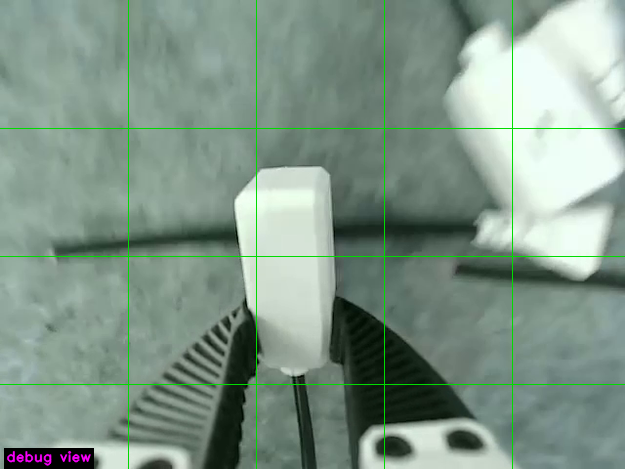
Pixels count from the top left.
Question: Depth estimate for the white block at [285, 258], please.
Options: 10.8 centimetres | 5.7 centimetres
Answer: 10.8 centimetres

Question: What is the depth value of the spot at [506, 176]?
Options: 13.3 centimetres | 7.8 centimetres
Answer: 13.3 centimetres

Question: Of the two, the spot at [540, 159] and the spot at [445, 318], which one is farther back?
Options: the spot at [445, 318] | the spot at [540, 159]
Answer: the spot at [445, 318]

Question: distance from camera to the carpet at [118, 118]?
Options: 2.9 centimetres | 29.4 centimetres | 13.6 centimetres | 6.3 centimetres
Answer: 13.6 centimetres

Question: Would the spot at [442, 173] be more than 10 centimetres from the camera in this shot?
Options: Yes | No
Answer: Yes

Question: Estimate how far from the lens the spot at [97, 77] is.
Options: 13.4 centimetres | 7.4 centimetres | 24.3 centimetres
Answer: 13.4 centimetres

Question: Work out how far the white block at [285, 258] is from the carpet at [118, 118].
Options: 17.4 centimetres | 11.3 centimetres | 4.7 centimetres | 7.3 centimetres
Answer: 7.3 centimetres

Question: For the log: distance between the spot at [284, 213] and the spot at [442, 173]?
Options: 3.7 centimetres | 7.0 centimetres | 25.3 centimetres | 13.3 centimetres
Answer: 7.0 centimetres

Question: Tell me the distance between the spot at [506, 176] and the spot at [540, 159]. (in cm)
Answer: 1.0 centimetres

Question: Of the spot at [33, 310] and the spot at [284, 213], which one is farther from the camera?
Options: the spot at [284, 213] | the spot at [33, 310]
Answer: the spot at [33, 310]

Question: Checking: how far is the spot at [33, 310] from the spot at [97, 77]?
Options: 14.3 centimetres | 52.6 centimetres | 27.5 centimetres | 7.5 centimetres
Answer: 7.5 centimetres

